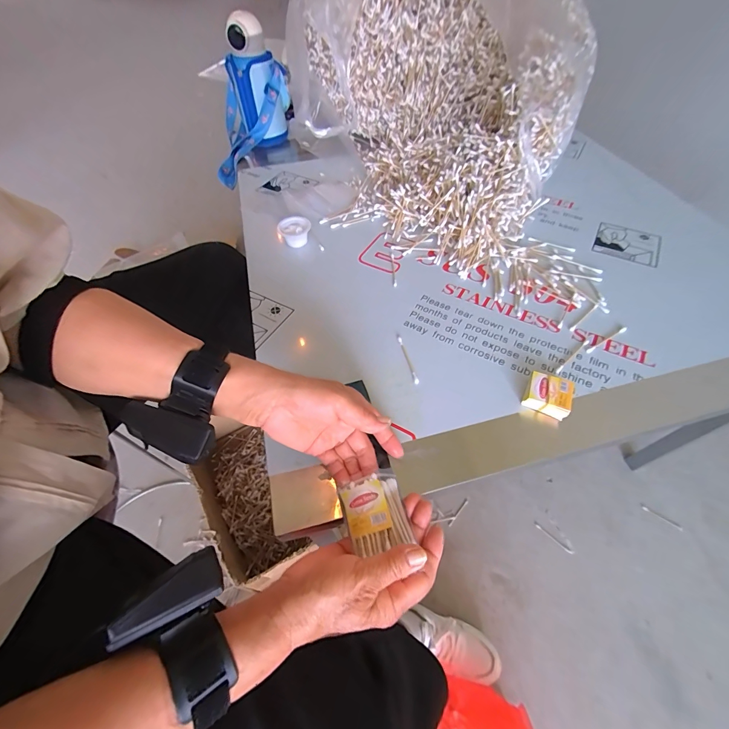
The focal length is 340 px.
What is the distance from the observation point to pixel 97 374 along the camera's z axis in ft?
0.884

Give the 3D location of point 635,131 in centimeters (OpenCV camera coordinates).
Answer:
(72.2, -62.1, 90.9)

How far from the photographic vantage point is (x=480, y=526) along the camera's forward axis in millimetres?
741

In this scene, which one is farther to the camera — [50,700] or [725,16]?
[725,16]

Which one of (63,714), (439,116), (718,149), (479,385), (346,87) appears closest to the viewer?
(63,714)

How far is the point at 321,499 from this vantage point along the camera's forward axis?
33.9 centimetres

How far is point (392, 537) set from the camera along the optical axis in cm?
29.6

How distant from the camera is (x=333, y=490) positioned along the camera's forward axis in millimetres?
343

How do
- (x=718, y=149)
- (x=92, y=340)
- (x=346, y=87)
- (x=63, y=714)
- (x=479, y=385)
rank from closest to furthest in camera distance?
1. (x=63, y=714)
2. (x=92, y=340)
3. (x=479, y=385)
4. (x=346, y=87)
5. (x=718, y=149)

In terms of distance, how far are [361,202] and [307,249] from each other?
0.501 feet

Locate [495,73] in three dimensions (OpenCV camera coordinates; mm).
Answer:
(249, -552, 647)

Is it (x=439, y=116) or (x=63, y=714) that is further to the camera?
(x=439, y=116)

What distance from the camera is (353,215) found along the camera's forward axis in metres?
0.613

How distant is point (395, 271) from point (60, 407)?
438 mm

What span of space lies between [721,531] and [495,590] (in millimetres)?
515

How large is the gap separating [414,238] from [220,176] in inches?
19.59

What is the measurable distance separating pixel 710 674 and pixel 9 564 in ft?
3.297

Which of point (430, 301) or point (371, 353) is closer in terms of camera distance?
point (371, 353)

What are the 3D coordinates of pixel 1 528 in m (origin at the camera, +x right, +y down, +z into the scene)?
(-0.237, 0.107, 0.223)

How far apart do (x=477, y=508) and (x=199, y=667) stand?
26.29 inches

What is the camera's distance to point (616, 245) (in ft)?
1.848

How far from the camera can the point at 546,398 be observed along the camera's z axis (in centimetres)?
38.0

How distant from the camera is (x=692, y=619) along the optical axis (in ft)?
2.099
